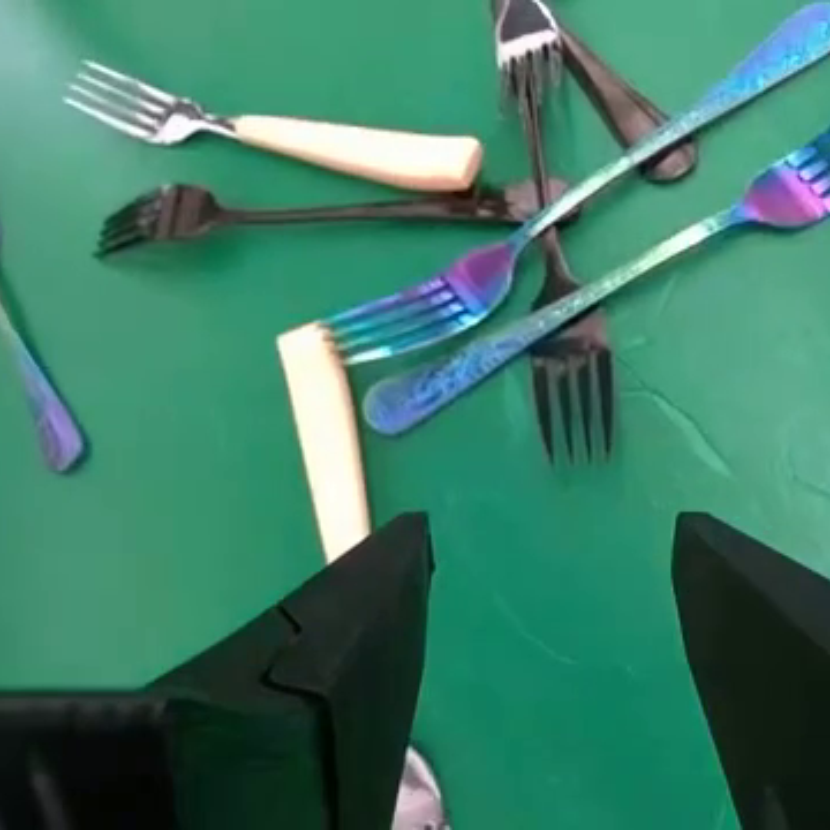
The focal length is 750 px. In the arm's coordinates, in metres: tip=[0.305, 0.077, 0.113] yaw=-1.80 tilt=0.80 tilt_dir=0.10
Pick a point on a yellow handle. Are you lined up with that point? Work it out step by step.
Yellow handle: at (404, 160)
Going straight down, the gripper lands at: (644, 628)
Gap right in the image ≈ -0.069 m
Gap up in the image ≈ 0.164 m
Image right, in the arm's axes = (cos(yaw), sin(yaw)) = (cos(-1.80), sin(-1.80)) = (-0.227, -0.974)
Image up, in the arm's axes = (-sin(yaw), cos(yaw)) = (0.974, -0.227)
Move = gap right × image right + gap up × image up = -0.069 × (-0.227, -0.974) + 0.164 × (0.974, -0.227) = (0.175, 0.030) m
New position = tip + move = (0.305, 0.077) + (0.175, 0.030) = (0.480, 0.107) m
Distance to move = √(0.175² + 0.030²) = 0.178 m
Lined up (within 0.02 m)? 0.178 ≥ 0.02, so no
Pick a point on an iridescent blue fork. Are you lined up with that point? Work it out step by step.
Iridescent blue fork: at (808, 185)
Going straight down, the gripper lands at: (644, 628)
Gap right in the image ≈ 0.062 m
Gap up in the image ≈ 0.130 m
Image right, in the arm's axes = (cos(yaw), sin(yaw)) = (cos(-1.80), sin(-1.80)) = (-0.227, -0.974)
Image up, in the arm's axes = (-sin(yaw), cos(yaw)) = (0.974, -0.227)
Move = gap right × image right + gap up × image up = 0.062 × (-0.227, -0.974) + 0.130 × (0.974, -0.227) = (0.113, -0.090) m
New position = tip + move = (0.305, 0.077) + (0.113, -0.090) = (0.418, -0.013) m
Distance to move = √(0.113² + (-0.090)²) = 0.144 m
Lined up (within 0.02 m)? 0.144 ≥ 0.02, so no
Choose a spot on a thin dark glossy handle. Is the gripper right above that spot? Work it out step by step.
Thin dark glossy handle: at (635, 116)
Going straight down, the gripper lands at: (644, 628)
Gap right in the image ≈ 0.012 m
Gap up in the image ≈ 0.171 m
Image right, in the arm's axes = (cos(yaw), sin(yaw)) = (cos(-1.80), sin(-1.80)) = (-0.227, -0.974)
Image up, in the arm's axes = (-sin(yaw), cos(yaw)) = (0.974, -0.227)
Move = gap right × image right + gap up × image up = 0.012 × (-0.227, -0.974) + 0.171 × (0.974, -0.227) = (0.164, -0.051) m
New position = tip + move = (0.305, 0.077) + (0.164, -0.051) = (0.469, 0.026) m
Distance to move = √(0.164² + (-0.051)²) = 0.172 m
Lined up (within 0.02 m)? 0.172 ≥ 0.02, so no
